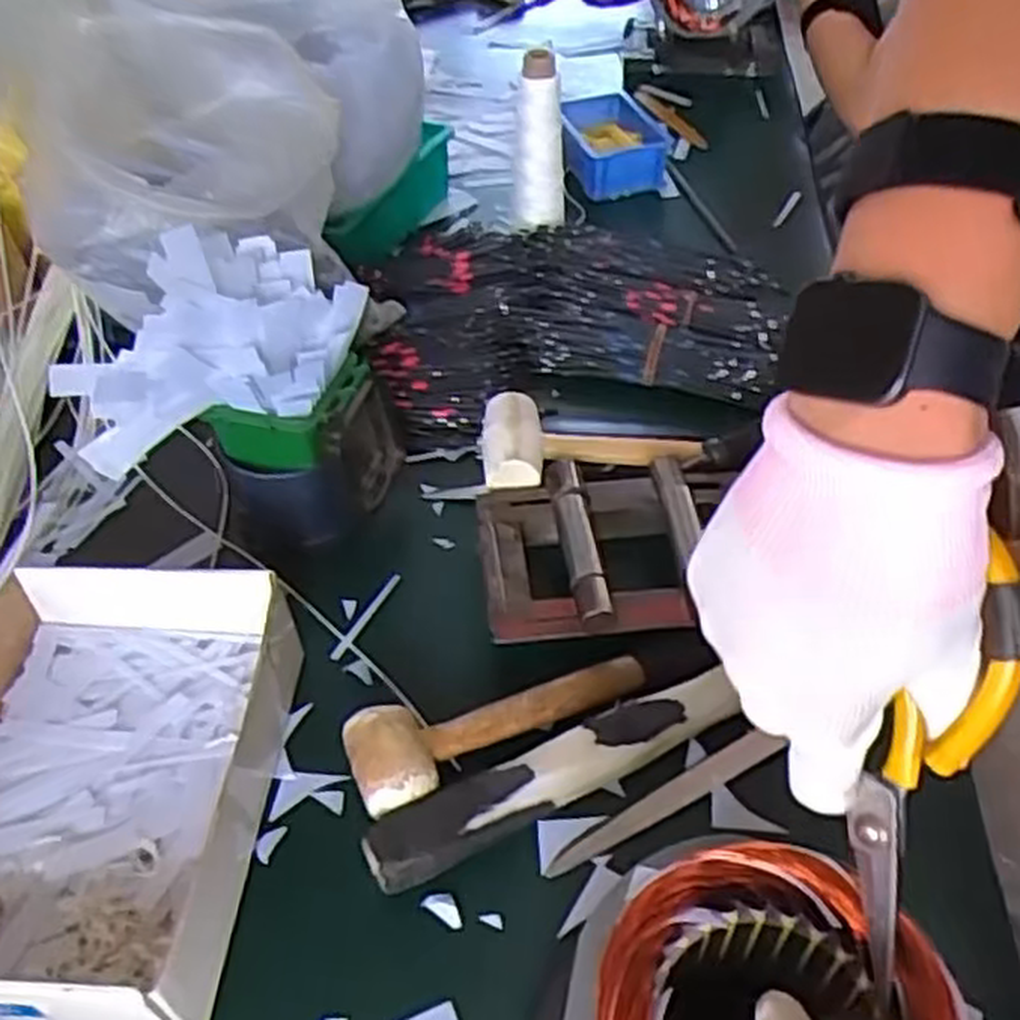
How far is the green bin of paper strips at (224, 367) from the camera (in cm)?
65.2
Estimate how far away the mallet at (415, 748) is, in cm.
56.9
